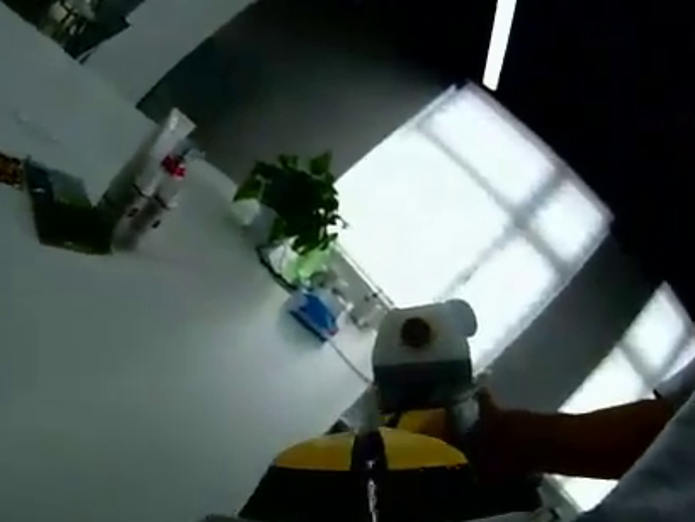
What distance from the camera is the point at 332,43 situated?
2.874 meters

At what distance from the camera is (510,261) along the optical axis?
7.890 feet

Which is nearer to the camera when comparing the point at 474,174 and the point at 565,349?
the point at 565,349

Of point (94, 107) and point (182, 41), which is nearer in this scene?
point (94, 107)

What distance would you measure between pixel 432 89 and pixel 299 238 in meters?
2.114

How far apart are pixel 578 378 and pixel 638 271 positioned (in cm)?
99.3

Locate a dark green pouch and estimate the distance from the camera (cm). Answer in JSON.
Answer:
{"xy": [67, 211], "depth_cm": 33.3}

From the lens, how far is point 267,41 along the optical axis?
295.9 cm

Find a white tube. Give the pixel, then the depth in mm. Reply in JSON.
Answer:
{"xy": [170, 136], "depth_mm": 399}

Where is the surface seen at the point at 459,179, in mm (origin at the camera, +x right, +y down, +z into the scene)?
(840, -620, 2585)

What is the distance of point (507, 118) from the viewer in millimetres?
2600

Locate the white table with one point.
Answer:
(26, 369)

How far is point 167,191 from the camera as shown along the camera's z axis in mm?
431

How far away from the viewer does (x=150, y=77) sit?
2.360 m

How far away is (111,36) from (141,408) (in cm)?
202.1

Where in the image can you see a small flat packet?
(0, 165)

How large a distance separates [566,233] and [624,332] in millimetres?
911

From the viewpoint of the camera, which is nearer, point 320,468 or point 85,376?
point 320,468

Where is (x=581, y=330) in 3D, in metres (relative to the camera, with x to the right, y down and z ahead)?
(1.701, 0.507, 2.192)

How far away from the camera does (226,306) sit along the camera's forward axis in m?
0.596

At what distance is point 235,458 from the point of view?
0.310 m

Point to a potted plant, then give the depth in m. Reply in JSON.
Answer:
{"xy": [298, 201], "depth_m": 1.200}
